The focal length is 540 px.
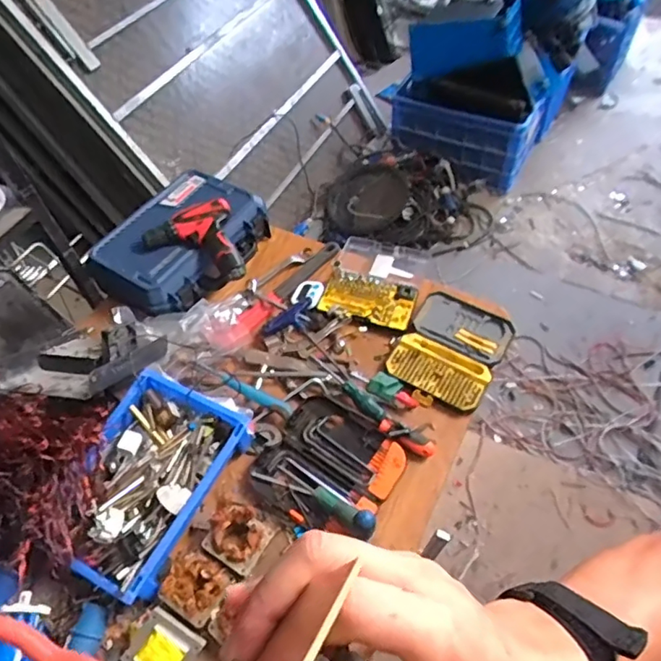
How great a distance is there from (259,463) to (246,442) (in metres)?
0.04

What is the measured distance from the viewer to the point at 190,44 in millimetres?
2015

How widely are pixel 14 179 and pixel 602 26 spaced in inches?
93.84

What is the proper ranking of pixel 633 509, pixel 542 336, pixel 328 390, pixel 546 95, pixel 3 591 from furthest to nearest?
pixel 546 95
pixel 542 336
pixel 633 509
pixel 328 390
pixel 3 591

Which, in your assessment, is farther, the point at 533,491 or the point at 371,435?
the point at 533,491

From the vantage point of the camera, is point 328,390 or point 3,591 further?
point 328,390

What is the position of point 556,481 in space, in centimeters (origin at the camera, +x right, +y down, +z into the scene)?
(69.8, 46.5, 166.3)

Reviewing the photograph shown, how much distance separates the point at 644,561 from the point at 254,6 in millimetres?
2497

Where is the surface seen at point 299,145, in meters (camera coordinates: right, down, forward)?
(-0.134, -0.812, 2.357)

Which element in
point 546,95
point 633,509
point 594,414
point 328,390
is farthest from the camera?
point 546,95

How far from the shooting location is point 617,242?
2462 millimetres

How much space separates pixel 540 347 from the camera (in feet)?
6.71

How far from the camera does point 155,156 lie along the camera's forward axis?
1.87m

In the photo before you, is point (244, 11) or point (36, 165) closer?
point (36, 165)

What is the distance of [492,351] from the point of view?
1.05 meters

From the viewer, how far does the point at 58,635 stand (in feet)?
2.56

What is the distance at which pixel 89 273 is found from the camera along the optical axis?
1194 mm

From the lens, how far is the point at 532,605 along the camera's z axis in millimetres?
271

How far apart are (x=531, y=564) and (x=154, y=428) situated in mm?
1161

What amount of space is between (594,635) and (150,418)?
76.6 centimetres

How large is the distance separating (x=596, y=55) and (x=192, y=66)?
1679 mm

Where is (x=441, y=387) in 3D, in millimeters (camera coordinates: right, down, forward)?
(206, 107, 1001)

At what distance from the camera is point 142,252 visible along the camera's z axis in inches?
43.62
